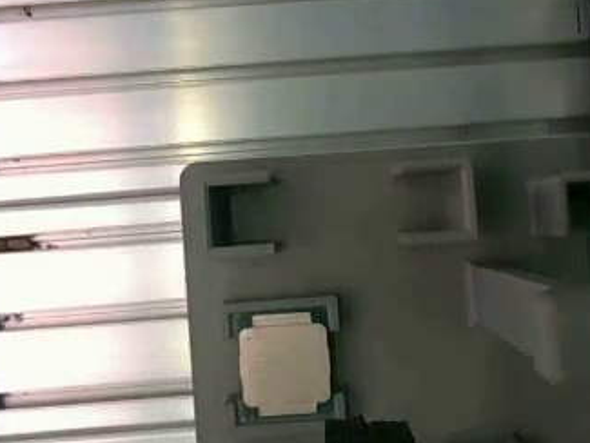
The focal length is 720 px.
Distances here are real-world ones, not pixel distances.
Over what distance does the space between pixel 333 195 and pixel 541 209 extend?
0.339ft

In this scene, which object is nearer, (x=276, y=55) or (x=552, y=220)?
(x=552, y=220)

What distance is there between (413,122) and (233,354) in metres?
0.150

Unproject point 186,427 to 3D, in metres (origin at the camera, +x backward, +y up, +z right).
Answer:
(-0.375, -0.104, -0.055)

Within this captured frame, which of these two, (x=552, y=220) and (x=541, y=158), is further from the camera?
(x=541, y=158)

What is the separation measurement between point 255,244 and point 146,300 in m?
0.078

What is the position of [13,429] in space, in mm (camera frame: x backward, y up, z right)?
(-378, -105, -143)

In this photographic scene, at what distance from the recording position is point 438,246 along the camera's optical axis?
36.4cm

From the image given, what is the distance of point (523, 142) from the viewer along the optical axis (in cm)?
36.2

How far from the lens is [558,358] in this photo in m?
0.227

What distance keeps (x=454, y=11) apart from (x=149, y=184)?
0.182 m

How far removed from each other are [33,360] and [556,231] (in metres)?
0.267

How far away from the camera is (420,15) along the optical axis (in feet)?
1.207

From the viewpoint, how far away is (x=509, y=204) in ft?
1.190

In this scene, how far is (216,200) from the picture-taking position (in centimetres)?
34.3

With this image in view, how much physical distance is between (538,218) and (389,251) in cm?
7.6

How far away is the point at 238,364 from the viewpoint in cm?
36.5

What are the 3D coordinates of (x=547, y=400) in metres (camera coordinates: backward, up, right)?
(-0.365, -0.091, 0.128)

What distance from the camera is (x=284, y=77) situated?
0.370 m

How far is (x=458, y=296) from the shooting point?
0.364 metres
